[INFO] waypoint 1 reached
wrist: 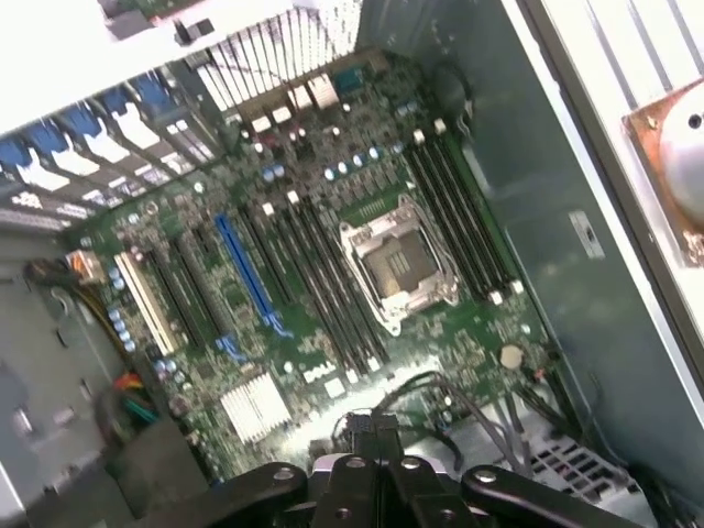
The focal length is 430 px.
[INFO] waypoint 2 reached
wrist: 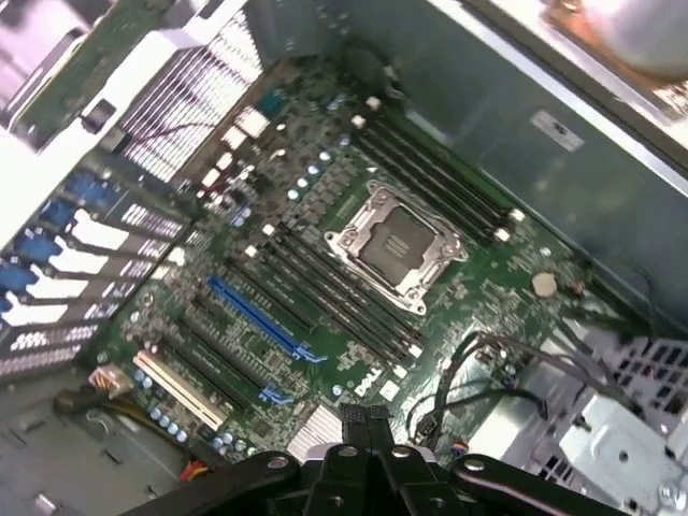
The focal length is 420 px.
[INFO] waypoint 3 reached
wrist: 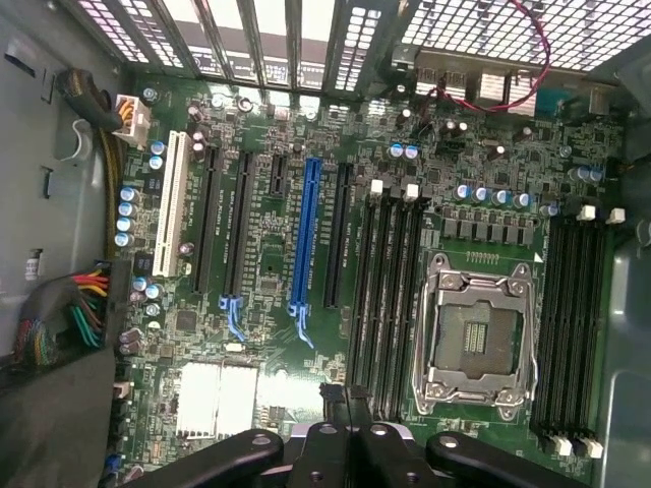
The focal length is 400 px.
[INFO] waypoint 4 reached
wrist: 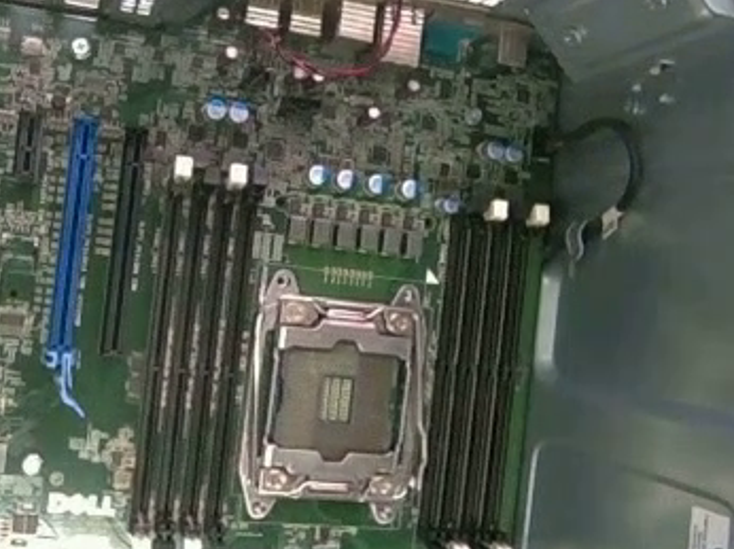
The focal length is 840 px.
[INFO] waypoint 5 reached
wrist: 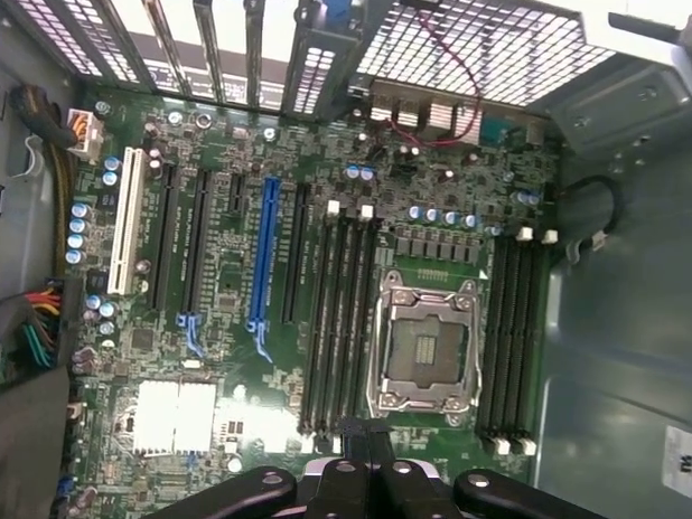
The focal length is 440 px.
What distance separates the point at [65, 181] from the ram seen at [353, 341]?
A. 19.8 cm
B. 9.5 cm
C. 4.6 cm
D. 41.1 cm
A. 19.8 cm
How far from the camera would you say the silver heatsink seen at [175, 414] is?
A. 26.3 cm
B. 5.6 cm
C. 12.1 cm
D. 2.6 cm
A. 26.3 cm
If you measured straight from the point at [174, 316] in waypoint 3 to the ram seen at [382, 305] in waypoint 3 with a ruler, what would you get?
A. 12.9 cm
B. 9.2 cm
A. 12.9 cm
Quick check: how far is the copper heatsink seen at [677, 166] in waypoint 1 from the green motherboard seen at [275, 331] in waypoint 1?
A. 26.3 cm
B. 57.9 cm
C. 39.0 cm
C. 39.0 cm
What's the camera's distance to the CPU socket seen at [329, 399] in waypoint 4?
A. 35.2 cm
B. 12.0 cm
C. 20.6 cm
A. 35.2 cm
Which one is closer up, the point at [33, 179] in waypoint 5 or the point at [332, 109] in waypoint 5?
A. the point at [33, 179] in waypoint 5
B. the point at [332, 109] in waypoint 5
A. the point at [33, 179] in waypoint 5
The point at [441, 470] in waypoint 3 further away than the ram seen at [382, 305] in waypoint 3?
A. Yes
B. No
B. No
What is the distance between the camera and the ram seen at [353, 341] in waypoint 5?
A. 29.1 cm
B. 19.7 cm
A. 29.1 cm
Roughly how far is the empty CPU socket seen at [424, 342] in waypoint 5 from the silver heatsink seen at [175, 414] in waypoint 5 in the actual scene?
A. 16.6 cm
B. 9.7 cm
A. 16.6 cm
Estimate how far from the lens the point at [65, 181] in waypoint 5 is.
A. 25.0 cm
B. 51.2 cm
A. 25.0 cm
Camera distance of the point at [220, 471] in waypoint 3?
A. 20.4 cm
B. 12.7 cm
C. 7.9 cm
C. 7.9 cm
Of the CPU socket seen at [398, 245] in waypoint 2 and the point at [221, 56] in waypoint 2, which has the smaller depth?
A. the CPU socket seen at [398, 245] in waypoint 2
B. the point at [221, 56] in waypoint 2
B. the point at [221, 56] in waypoint 2
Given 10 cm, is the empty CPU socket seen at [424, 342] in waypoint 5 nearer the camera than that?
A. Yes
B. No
B. No
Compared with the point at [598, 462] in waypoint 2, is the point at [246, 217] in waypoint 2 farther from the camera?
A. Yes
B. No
A. Yes
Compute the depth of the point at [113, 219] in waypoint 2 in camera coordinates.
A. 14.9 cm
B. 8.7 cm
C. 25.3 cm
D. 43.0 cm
C. 25.3 cm
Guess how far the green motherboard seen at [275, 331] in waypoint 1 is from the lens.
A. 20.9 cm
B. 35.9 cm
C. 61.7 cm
B. 35.9 cm
